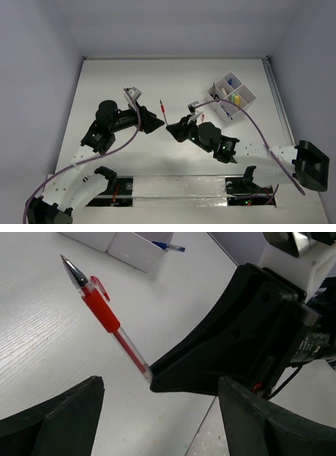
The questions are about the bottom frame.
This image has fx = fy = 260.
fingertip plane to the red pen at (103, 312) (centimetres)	3
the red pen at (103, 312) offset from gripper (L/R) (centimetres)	left 3
